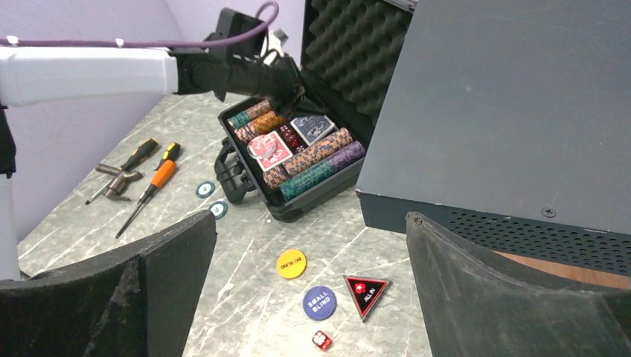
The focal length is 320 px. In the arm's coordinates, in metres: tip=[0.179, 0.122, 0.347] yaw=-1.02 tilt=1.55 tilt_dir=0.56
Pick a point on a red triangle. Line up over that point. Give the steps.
Red triangle: at (367, 288)
Where the gripper would land: (325, 249)
Offset right in the picture ~ -0.006 m (measured in the arm's xy plane; from this camera angle, the point appears right of the landing spot)
Offset up in the picture ~ 0.085 m (measured in the arm's xy plane; from this camera angle, the point appears below the landing spot)
Picture right, in the arm's axes = (cos(yaw), sin(yaw)) = (cos(-1.02), sin(-1.02)) = (0.523, -0.852)
Picture up, in the arm's axes = (-sin(yaw), cos(yaw)) = (0.852, 0.523)
Move = offset right * picture right + offset up * picture up = -0.006 * (0.523, -0.852) + 0.085 * (0.852, 0.523) = (0.069, 0.050) m
Goal = tip + move = (0.179, 0.122) + (0.069, 0.050) = (0.248, 0.172) m
Length of the move = sqrt(0.069**2 + 0.050**2) = 0.085 m
Lined up to begin with (within 0.02 m)? 0.085 >= 0.02, so no
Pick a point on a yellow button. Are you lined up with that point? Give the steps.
Yellow button: at (292, 259)
Where the gripper would land: (325, 249)
Offset right in the picture ~ -0.121 m
Offset up in the picture ~ 0.139 m (measured in the arm's xy plane; from this camera angle, the point appears below the landing spot)
Picture right, in the arm's axes = (cos(yaw), sin(yaw)) = (cos(-1.02), sin(-1.02)) = (0.523, -0.852)
Picture up, in the arm's axes = (-sin(yaw), cos(yaw)) = (0.852, 0.523)
Move = offset right * picture right + offset up * picture up = -0.121 * (0.523, -0.852) + 0.139 * (0.852, 0.523) = (0.055, 0.176) m
Goal = tip + move = (0.179, 0.122) + (0.055, 0.176) = (0.234, 0.298) m
Length of the move = sqrt(0.055**2 + 0.176**2) = 0.184 m
Lined up (within 0.02 m)? 0.184 >= 0.02, so no
